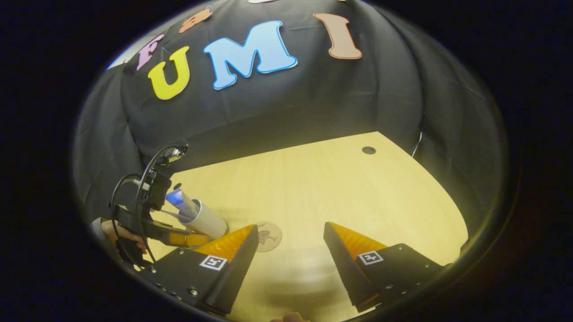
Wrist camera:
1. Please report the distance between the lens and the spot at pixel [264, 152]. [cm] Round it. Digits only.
65
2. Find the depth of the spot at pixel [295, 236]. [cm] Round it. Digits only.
28
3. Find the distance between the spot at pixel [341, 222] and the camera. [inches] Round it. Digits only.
11
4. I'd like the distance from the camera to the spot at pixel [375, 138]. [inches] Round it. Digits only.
21
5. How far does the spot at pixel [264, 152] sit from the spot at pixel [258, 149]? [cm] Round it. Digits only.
3
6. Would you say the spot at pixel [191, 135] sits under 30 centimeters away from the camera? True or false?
False.
